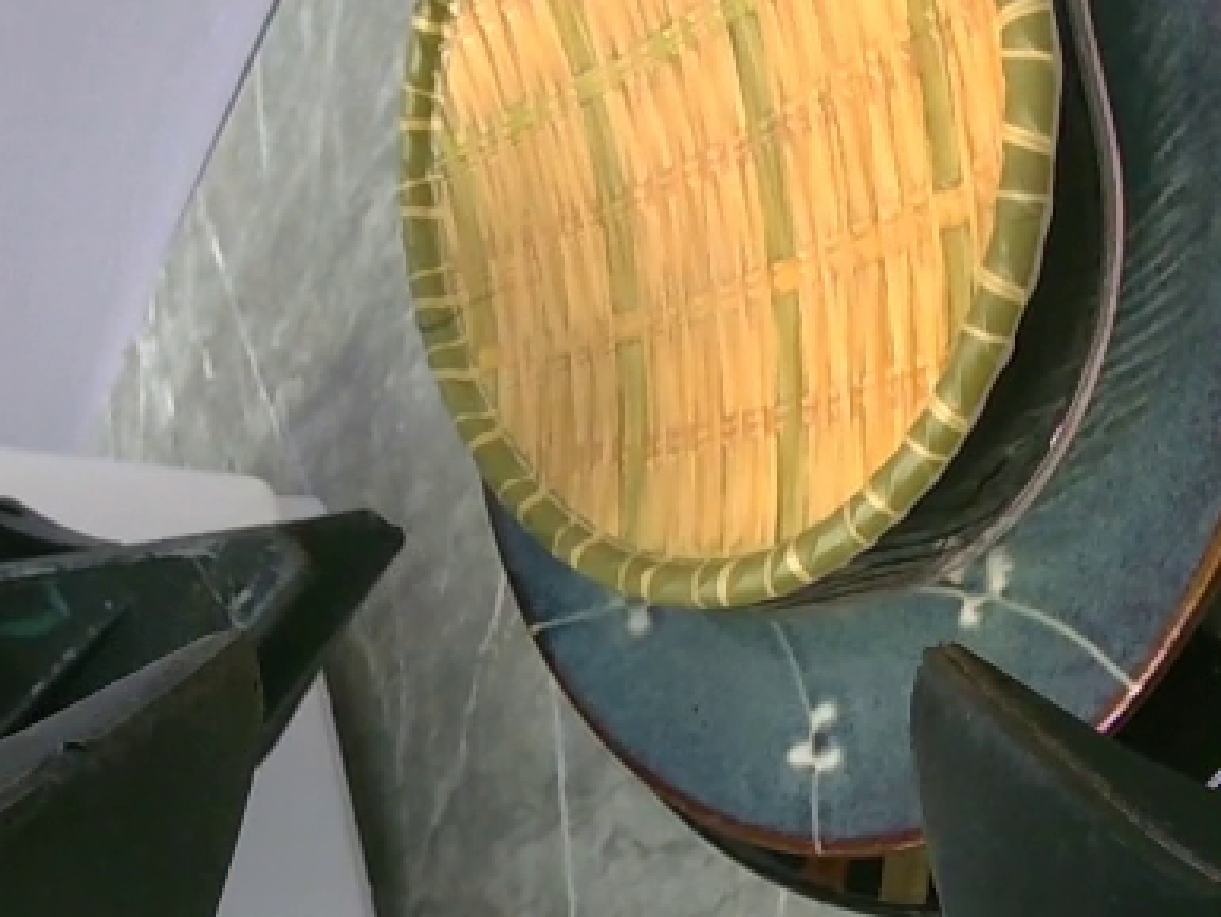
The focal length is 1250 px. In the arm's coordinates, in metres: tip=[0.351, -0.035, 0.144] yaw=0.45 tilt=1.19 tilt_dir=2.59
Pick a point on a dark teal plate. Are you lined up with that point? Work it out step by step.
Dark teal plate: pixel (762, 718)
Going straight down, the gripper lands at: (1050, 634)
Error right in the picture ≈ -0.072 m
Error up in the picture ≈ -0.022 m
Picture right, in the arm's axes = (cos(yaw), sin(yaw)) = (cos(0.45), sin(0.45)) = (0.900, 0.435)
Picture up, in the arm's axes = (-sin(yaw), cos(yaw)) = (-0.435, 0.900)
Move = error right × picture right + error up × picture up = -0.072 × (0.900, 0.435) + (-0.022) × (-0.435, 0.900) = (-0.055, -0.051) m
New position = tip + move = (0.351, -0.035) + (-0.055, -0.051) = (0.296, -0.086) m
Length of the move = √((-0.055)² + (-0.051)²) = 0.075 m
Lined up (within 0.02 m)? 0.075 ≥ 0.02, so no
